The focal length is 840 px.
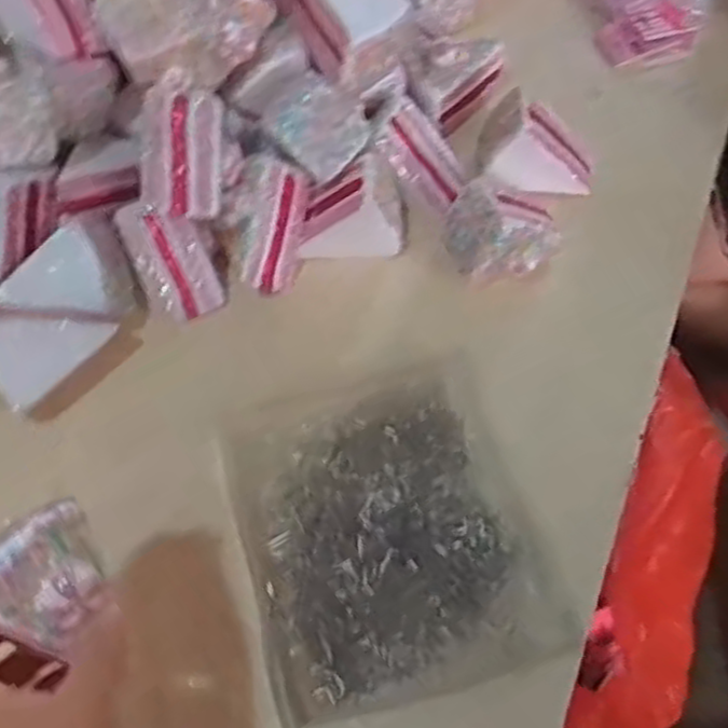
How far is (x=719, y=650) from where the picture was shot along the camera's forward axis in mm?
1410

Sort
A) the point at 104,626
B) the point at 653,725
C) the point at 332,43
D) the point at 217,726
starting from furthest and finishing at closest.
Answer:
the point at 332,43 → the point at 653,725 → the point at 217,726 → the point at 104,626

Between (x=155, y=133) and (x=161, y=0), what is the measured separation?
0.292 feet

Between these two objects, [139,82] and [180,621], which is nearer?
[180,621]

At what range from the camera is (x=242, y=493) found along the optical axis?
55.6 cm

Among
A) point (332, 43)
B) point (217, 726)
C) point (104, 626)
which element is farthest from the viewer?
point (332, 43)

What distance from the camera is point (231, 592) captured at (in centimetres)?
52.7

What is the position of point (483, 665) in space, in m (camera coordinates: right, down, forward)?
(0.074, 0.186, 0.511)

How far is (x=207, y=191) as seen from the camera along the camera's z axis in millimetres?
571

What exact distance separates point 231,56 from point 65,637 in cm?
41.3

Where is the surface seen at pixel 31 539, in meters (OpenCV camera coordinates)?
(-0.151, 0.080, 0.378)

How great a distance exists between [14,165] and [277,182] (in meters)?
0.178

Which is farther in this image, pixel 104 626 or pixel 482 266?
pixel 482 266

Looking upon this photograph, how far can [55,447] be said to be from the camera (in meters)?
0.583

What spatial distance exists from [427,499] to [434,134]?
0.982 ft

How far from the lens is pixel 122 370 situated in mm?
599

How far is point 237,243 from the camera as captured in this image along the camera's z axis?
0.607m

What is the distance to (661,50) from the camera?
0.845 metres

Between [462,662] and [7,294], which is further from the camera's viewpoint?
[7,294]

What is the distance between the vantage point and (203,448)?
0.582 m

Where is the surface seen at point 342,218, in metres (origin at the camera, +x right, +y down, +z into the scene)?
(-0.016, -0.107, 0.620)

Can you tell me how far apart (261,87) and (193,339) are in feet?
0.638

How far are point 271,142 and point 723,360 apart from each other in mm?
951
